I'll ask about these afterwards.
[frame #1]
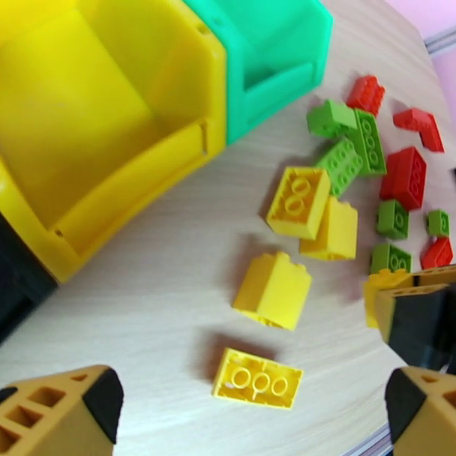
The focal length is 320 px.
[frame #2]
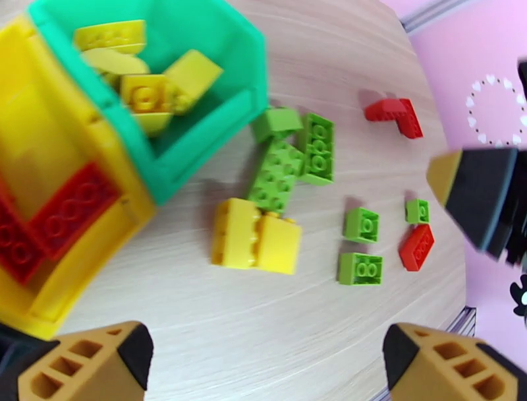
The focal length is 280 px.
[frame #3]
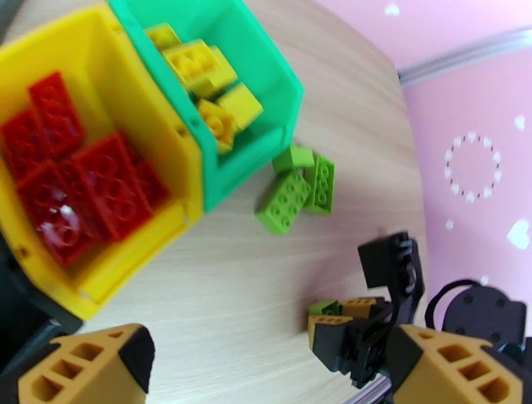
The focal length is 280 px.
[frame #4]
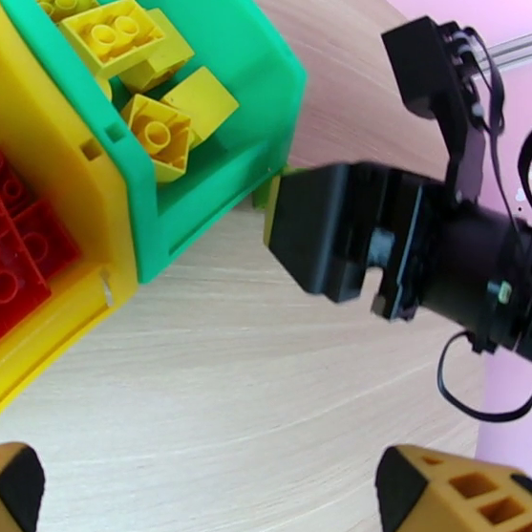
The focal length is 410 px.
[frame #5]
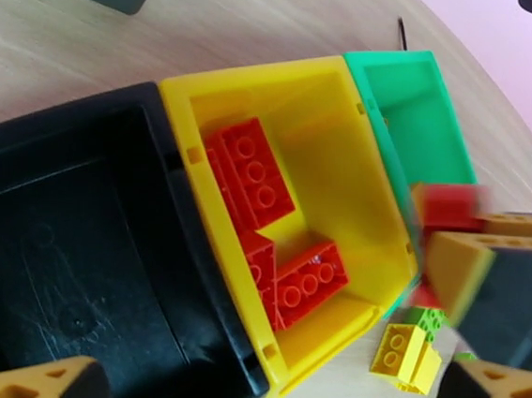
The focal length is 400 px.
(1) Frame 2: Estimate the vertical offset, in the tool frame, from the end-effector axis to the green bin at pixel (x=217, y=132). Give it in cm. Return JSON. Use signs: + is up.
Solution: {"up_cm": 4.4}
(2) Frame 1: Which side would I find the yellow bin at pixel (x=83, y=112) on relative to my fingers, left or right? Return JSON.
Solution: {"estimate": "left"}
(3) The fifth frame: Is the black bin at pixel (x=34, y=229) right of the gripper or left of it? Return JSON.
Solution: {"estimate": "left"}
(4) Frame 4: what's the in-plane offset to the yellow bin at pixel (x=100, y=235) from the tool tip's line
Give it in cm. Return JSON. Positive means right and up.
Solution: {"right_cm": -4.1, "up_cm": 3.1}
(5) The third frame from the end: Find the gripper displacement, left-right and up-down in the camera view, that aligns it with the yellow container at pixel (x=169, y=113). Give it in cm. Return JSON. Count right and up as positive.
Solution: {"right_cm": -6.0, "up_cm": 6.4}
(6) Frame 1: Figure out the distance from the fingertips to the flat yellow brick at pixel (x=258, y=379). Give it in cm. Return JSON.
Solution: {"estimate_cm": 11.3}
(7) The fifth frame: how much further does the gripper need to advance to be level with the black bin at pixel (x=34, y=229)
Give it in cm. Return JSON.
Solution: {"estimate_cm": 9.4}
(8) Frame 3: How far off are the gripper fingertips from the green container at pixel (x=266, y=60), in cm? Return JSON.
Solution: {"estimate_cm": 22.1}
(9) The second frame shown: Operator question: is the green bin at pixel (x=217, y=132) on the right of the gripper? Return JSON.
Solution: {"estimate": false}
